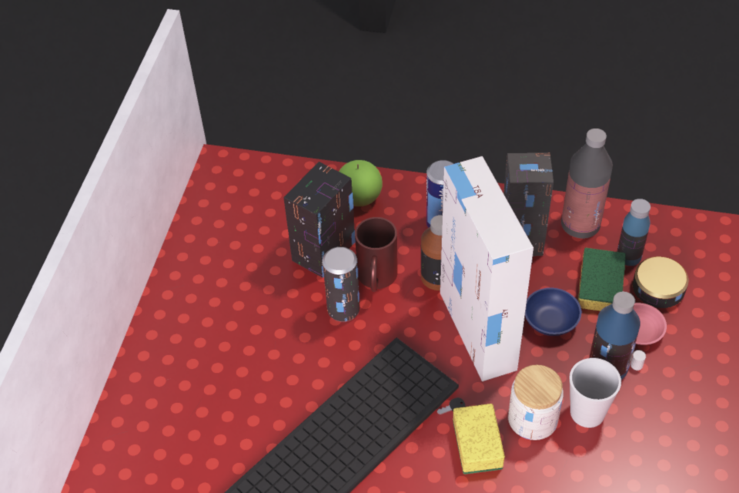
Tell me how much more distant pixel (2,319) is than the keyboard at (353,427). I need it in feet. Just the number.
Answer: 3.3
How far from the camera would you say pixel (227,65) is in feet? Just the number.
Answer: 10.6
Is the sponge at (478,439) less than 2 feet out from the lens?
Answer: No
